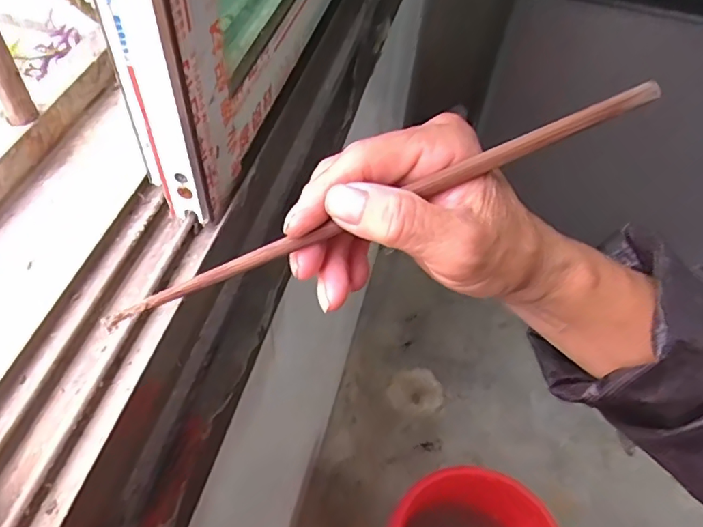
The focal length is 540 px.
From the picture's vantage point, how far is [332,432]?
47.79 inches

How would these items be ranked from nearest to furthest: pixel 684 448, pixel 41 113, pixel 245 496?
1. pixel 684 448
2. pixel 41 113
3. pixel 245 496

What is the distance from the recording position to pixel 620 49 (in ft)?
2.823

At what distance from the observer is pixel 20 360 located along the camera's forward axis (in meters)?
0.270

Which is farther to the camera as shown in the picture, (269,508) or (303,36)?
(269,508)

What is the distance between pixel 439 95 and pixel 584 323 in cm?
151.2

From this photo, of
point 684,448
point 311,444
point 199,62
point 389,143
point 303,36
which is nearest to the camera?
point 389,143

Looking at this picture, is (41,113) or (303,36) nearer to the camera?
(41,113)

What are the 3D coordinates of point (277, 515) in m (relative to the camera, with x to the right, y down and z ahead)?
(-0.143, 0.487, 1.050)

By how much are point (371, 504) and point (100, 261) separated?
0.993m

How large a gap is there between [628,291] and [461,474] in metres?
0.802

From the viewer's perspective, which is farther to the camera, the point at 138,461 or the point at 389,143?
the point at 138,461

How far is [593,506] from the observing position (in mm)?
1230

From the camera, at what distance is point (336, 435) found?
1211 mm

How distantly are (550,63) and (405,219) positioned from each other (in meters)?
1.005

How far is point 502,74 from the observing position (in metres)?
1.187

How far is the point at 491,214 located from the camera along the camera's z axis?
0.711 ft

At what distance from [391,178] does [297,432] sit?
0.996 m

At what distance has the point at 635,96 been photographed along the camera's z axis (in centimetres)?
21.1

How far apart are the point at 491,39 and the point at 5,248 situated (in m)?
1.425

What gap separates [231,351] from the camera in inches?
13.42

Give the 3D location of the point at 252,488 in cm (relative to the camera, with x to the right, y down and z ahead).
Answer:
(-18.8, 42.8, 103.3)

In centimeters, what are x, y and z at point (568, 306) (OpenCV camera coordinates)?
(10.3, 2.0, 25.8)
